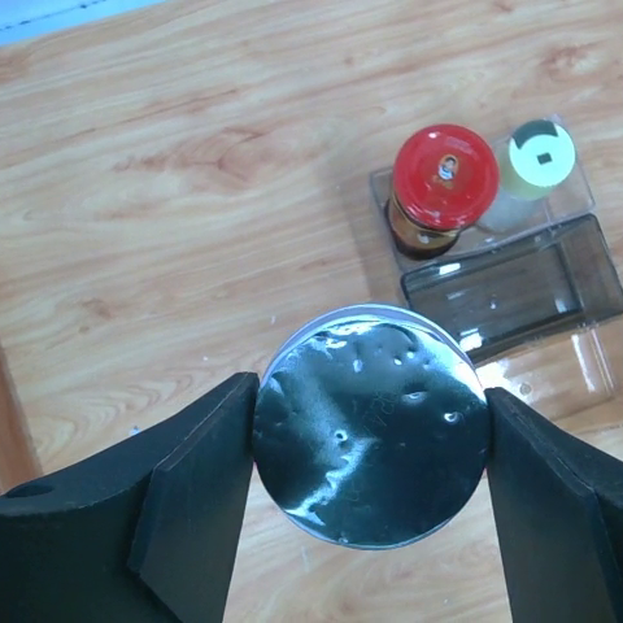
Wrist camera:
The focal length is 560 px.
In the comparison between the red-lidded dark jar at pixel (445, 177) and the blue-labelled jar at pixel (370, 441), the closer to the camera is the blue-labelled jar.
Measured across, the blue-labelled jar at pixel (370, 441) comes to 2.1 inches.
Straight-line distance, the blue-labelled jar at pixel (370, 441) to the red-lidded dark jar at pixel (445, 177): 9.9 inches.
